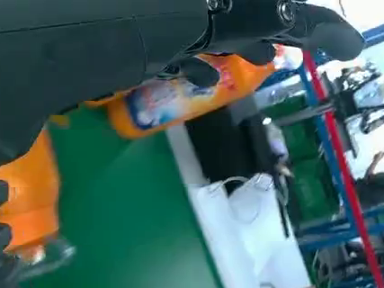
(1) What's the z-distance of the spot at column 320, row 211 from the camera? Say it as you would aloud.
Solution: Two hundred twenty-five centimetres
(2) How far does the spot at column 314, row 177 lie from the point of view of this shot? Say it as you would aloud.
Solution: Two hundred twenty-six centimetres
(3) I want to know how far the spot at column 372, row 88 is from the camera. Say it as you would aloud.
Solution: Three hundred seventy-three centimetres
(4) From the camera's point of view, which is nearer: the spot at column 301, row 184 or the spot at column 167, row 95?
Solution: The spot at column 167, row 95
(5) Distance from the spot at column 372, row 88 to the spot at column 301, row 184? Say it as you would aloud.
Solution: Two hundred five centimetres
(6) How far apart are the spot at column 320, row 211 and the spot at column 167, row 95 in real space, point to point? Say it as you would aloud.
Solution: One hundred ninety-two centimetres
